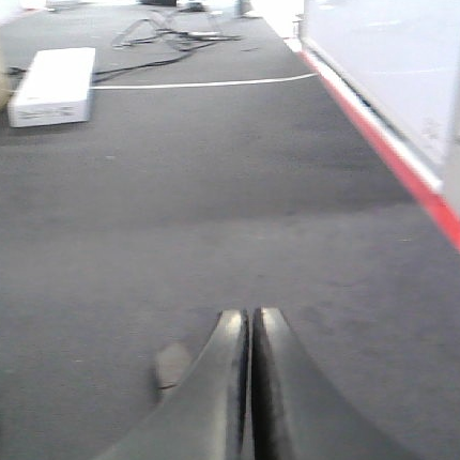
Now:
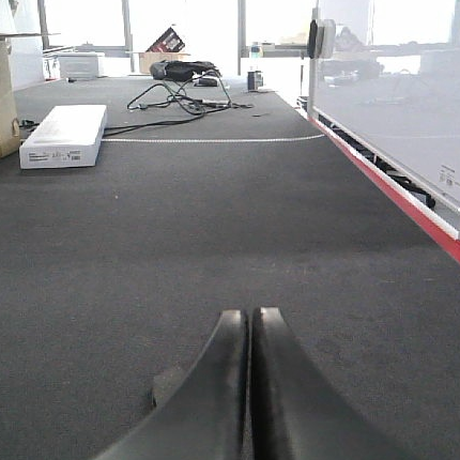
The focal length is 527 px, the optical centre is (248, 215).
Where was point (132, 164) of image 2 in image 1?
[123, 117]
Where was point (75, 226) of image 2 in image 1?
[73, 193]
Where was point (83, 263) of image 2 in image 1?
[84, 235]
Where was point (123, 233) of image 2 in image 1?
[119, 200]
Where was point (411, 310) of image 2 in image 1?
[388, 274]
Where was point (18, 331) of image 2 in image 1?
[31, 309]
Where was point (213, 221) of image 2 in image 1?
[205, 183]
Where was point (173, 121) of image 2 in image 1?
[163, 61]
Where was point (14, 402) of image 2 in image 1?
[34, 381]
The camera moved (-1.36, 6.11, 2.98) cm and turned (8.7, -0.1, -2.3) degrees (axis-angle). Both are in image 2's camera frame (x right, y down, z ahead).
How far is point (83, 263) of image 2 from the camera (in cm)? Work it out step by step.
Same point in image 1: (84, 235)
Lens distortion: small
Without the rotation = (84, 235) rotated by (-8.7, 0.1, 2.3) degrees = (80, 309)
Disparity in y = 309 - 263 = 46 px
Pixels from centre = 309 - 215 = 94 px
Depth = (focal length * move down - pixels from centre * move ahead) / disparity = (527 * 6.11 - 94 * 2.98) / 46 = (3219.97 - 280.12) / 46 = 2939.85 / 46 = 63.9 cm
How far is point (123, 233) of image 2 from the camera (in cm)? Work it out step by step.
Same point in image 1: (119, 200)
Lens distortion: small
Without the rotation = (119, 200) rotated by (-8.7, 0.1, 2.3) degrees = (118, 275)
Disparity in y = 275 - 233 = 42 px
Pixels from centre = 275 - 215 = 60 px
Depth = (focal length * move down - pixels from centre * move ahead) / disparity = (527 * 6.11 - 60 * 2.98) / 42 = (3219.97 - 178.8) / 42 = 3041.17 / 42 = 72.4 cm
